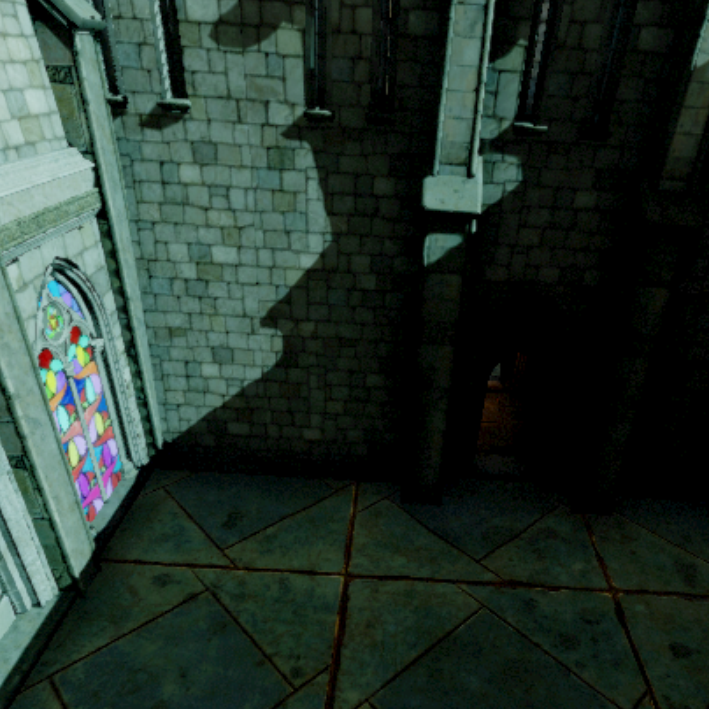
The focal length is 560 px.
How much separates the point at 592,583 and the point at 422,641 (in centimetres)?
307

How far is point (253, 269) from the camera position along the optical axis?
382 inches

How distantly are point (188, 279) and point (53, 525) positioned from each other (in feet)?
14.4

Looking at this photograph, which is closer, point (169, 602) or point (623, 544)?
point (169, 602)

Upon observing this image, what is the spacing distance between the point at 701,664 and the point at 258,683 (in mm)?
6157

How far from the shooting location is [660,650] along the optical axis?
734cm

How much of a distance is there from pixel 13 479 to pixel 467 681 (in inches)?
252

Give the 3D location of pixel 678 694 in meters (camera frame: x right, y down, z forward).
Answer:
(4.35, 4.56, 6.73)

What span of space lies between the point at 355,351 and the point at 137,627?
5.49 metres

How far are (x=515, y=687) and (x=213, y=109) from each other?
30.1 feet

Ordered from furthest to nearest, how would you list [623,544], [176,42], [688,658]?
[623,544] → [176,42] → [688,658]

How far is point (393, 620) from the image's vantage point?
7823 millimetres

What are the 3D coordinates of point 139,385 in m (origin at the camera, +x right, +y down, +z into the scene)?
(-3.80, 0.62, 10.35)

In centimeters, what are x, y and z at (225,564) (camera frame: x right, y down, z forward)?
(-205, 340, 881)

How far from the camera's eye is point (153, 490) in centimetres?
1044

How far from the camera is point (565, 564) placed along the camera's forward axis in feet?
28.9

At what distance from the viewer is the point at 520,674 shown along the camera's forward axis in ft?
23.0

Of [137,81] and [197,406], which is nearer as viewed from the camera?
[137,81]

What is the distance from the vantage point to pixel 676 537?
9.40m

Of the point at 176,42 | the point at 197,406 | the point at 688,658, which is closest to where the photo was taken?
the point at 688,658

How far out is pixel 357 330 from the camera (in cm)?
994

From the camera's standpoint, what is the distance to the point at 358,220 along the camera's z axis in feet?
30.4
